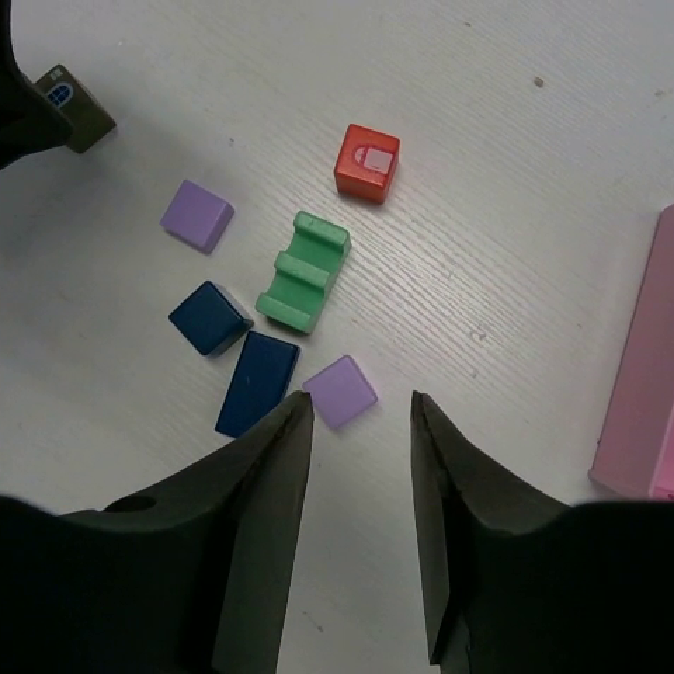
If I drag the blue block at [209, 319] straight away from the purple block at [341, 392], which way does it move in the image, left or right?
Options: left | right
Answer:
left
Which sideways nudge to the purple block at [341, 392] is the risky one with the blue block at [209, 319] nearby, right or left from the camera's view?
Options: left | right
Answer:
left
